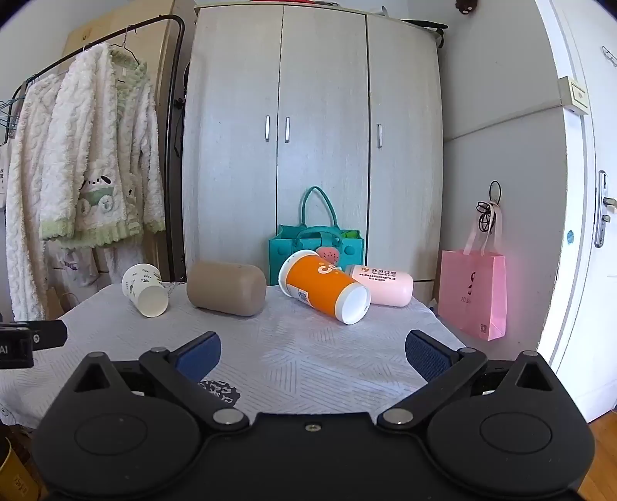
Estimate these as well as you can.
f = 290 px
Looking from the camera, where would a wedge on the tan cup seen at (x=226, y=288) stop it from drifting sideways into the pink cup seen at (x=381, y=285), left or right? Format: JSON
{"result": "right"}
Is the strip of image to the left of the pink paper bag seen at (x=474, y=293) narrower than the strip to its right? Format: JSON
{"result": "no"}
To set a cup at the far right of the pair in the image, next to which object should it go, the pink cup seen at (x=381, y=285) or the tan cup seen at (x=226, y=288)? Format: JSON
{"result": "the pink cup"}
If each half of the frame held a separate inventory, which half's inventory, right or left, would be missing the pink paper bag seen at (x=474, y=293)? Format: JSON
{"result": "left"}
